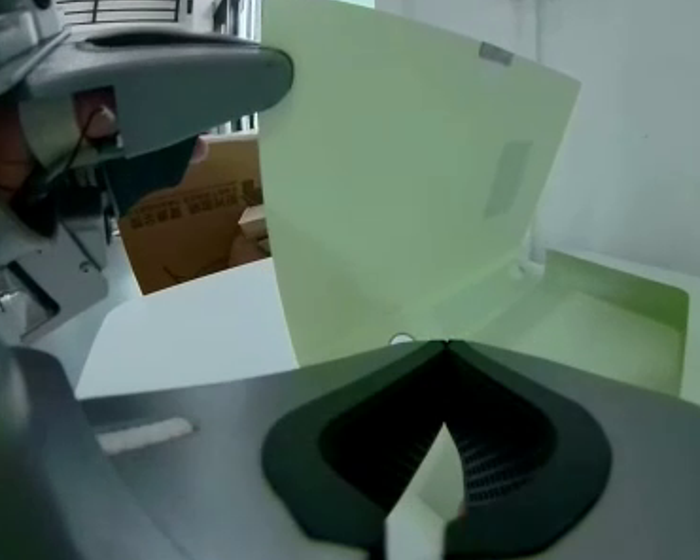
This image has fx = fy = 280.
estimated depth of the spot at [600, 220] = 0.307 metres
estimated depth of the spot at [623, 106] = 0.213 metres
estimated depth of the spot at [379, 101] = 0.128 metres
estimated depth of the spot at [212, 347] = 0.382 metres
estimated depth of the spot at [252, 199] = 0.858 metres
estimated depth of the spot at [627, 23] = 0.151 metres
